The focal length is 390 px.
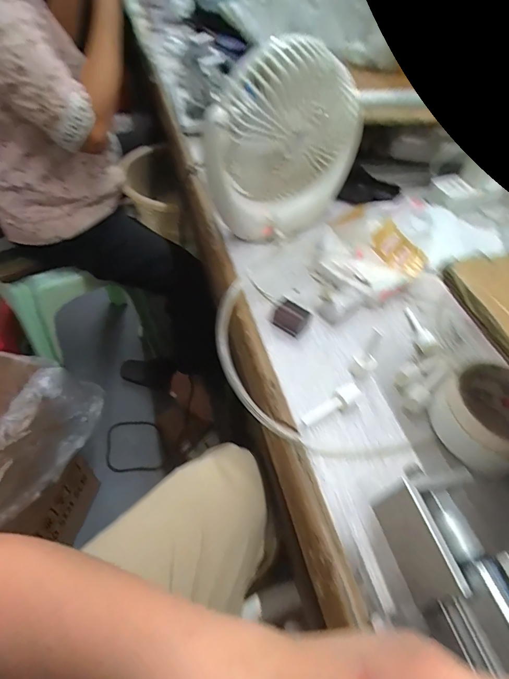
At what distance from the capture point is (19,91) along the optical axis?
0.572 m

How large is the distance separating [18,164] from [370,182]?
61.1 centimetres

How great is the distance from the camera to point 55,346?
3.271ft

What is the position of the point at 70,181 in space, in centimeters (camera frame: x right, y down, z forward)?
(-34.6, -29.7, 74.1)

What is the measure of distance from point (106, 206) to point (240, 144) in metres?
0.482

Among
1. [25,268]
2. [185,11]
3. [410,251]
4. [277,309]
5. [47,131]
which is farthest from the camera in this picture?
[185,11]

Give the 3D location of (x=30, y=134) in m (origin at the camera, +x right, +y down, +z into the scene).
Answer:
(-0.365, -0.333, 0.643)

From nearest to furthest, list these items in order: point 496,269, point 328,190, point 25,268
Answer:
point 496,269 < point 328,190 < point 25,268

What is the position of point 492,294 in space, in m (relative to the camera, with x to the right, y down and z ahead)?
(0.174, -0.033, 0.288)

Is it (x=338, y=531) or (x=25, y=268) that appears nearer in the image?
(x=338, y=531)

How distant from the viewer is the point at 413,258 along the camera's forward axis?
19.23 inches

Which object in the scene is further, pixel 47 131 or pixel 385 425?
pixel 47 131

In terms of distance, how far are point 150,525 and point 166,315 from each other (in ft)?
2.448

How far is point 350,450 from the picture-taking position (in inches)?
13.91

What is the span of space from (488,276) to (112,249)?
729mm

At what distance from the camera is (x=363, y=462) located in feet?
1.137

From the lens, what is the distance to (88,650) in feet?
0.612

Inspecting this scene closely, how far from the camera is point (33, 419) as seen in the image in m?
0.619

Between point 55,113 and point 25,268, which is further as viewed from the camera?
point 25,268

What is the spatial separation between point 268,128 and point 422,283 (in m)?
0.250

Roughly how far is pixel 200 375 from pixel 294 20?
782mm

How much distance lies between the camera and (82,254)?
0.840 meters

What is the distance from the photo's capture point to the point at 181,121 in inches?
28.28
